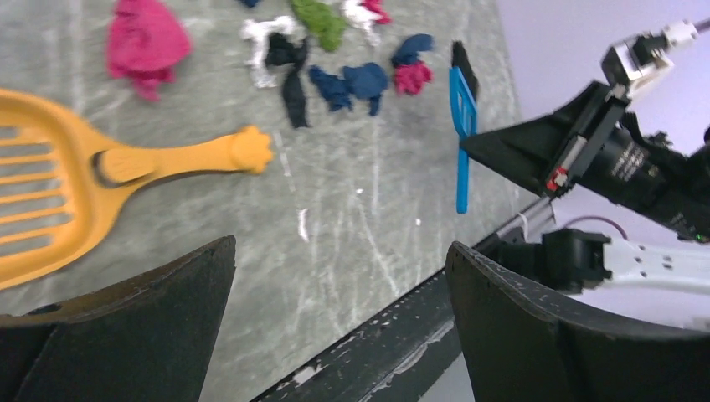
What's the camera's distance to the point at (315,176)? I'd estimate 36.0 cm.
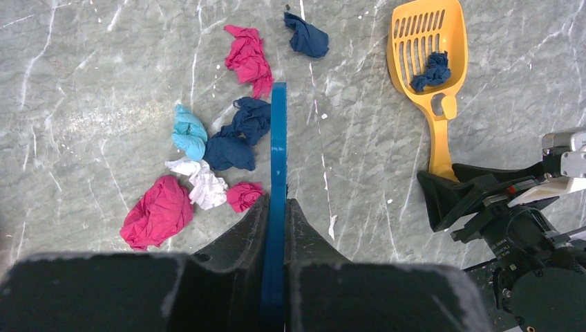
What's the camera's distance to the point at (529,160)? I'd estimate 45.1 cm.
